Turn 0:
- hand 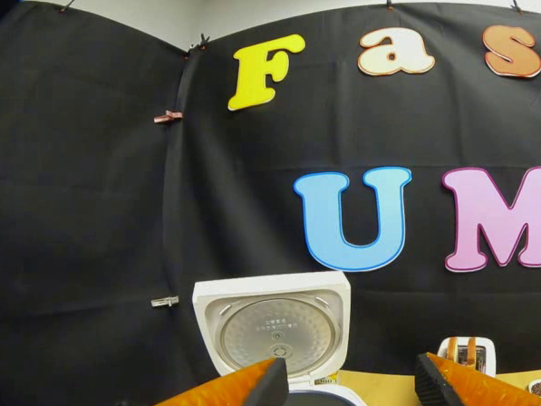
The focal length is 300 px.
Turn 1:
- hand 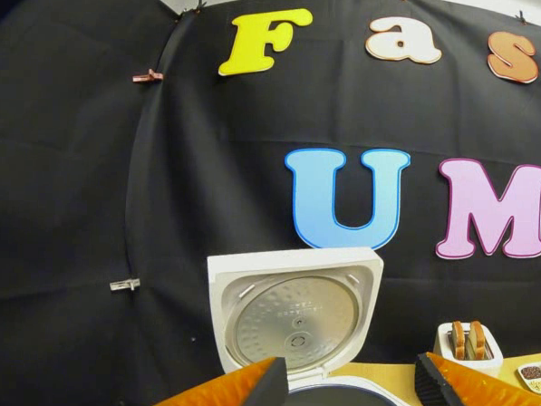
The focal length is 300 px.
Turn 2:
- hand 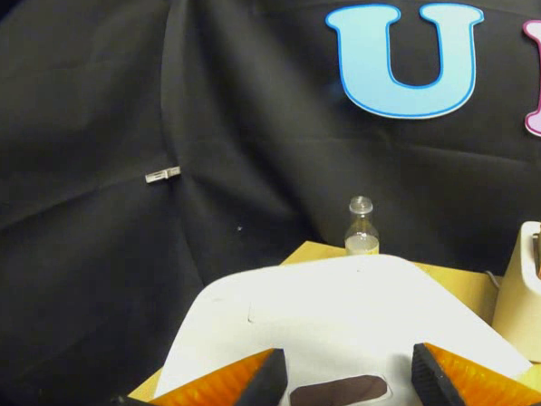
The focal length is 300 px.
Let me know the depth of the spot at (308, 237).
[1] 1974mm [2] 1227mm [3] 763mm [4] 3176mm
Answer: [3] 763mm
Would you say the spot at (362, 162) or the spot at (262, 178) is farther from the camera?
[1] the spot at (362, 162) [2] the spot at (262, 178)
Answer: [2] the spot at (262, 178)
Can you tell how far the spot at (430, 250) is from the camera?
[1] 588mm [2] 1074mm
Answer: [1] 588mm
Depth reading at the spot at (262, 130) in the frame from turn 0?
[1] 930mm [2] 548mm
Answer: [1] 930mm
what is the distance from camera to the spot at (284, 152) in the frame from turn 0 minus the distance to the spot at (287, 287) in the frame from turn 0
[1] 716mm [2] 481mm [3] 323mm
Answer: [2] 481mm
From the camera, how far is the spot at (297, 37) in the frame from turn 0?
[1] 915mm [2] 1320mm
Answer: [1] 915mm
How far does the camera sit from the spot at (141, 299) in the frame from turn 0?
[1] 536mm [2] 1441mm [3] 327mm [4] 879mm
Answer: [4] 879mm
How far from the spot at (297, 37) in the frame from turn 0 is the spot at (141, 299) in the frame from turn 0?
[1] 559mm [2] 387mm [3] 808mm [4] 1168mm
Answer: [4] 1168mm
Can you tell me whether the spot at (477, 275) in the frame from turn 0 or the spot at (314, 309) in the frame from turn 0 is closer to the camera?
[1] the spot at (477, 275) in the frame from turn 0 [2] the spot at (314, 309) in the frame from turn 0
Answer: [2] the spot at (314, 309) in the frame from turn 0
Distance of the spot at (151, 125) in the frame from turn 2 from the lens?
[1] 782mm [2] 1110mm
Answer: [1] 782mm
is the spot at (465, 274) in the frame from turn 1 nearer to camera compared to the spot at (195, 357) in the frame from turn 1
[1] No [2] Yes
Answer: [2] Yes
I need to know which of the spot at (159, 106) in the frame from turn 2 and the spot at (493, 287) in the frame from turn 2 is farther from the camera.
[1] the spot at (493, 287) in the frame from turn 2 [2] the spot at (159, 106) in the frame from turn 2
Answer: [2] the spot at (159, 106) in the frame from turn 2
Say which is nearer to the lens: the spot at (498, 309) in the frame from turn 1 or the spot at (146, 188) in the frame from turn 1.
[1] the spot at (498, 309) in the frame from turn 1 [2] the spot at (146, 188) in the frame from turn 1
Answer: [1] the spot at (498, 309) in the frame from turn 1
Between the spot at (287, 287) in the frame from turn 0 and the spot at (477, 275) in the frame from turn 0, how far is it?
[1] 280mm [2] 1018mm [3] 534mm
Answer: [3] 534mm
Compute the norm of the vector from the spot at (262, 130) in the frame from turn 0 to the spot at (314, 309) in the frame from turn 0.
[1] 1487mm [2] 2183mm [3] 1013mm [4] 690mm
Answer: [4] 690mm
